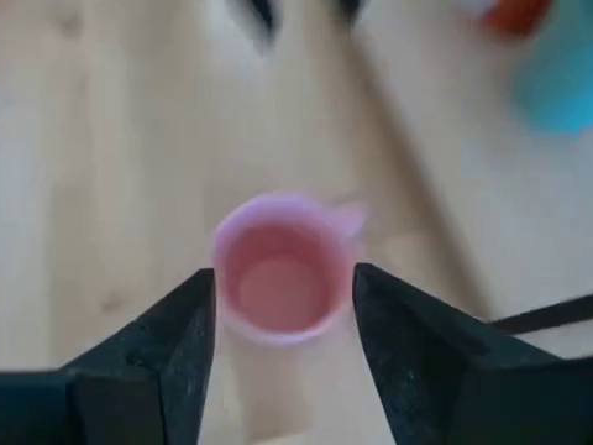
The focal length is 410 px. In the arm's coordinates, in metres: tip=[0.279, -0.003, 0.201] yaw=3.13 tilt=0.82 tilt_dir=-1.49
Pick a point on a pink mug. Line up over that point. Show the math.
Pink mug: at (285, 239)
Spot straight below the gripper: (287, 376)
Offset right in the image ≈ 0.002 m
Offset up in the image ≈ 0.090 m
Image right, in the arm's axes = (cos(yaw), sin(yaw)) = (cos(3.13), sin(3.13)) = (-1.000, 0.012)
Image up, in the arm's axes = (-sin(yaw), cos(yaw)) = (-0.012, -1.000)
Move = offset right × image right + offset up × image up = 0.002 × (-1.000, 0.012) + 0.090 × (-0.012, -1.000) = (-0.003, -0.090) m
New position = tip + move = (0.279, -0.003) + (-0.003, -0.090) = (0.276, -0.093) m
Distance to move = √((-0.003)² + (-0.090)²) = 0.090 m
Lined up before the move (within 0.02 m)? 0.090 ≥ 0.02, so no
